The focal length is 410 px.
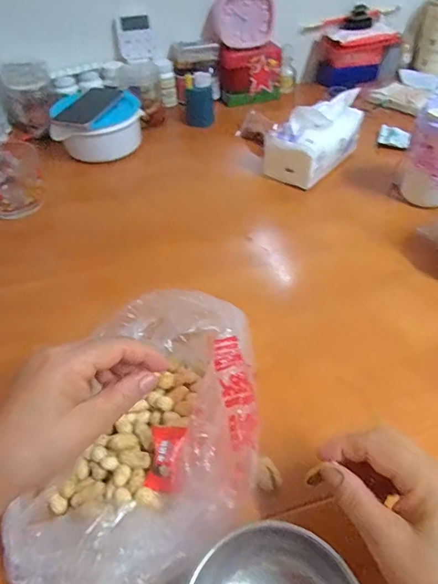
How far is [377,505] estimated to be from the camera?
252 millimetres

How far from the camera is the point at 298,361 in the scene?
42.6 centimetres

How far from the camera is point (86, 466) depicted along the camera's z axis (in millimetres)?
354

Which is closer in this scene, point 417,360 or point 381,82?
point 417,360

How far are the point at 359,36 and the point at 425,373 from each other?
882mm

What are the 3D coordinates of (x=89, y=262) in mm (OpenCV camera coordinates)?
(-191, -44, 601)

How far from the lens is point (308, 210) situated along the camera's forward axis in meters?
0.625

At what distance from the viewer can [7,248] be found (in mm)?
610

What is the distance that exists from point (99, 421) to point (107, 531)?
3.63 inches

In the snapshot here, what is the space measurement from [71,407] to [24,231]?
0.464 m

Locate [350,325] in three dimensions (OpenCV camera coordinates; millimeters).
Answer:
(149, 38, 461)

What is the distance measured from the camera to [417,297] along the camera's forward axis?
1.611ft

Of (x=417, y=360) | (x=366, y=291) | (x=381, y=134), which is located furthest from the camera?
(x=381, y=134)

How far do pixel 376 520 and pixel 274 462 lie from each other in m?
0.117

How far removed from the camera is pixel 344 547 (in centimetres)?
31.3

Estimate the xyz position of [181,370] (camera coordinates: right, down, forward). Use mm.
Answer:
(-37, 78, 406)

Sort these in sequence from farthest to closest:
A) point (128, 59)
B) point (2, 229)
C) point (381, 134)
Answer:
point (128, 59) → point (381, 134) → point (2, 229)

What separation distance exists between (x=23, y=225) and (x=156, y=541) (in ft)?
1.712

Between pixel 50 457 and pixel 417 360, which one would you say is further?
pixel 417 360

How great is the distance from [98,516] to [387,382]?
0.960ft

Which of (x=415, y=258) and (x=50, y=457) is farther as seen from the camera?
(x=415, y=258)

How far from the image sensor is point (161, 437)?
13.62 inches

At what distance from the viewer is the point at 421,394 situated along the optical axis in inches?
15.88
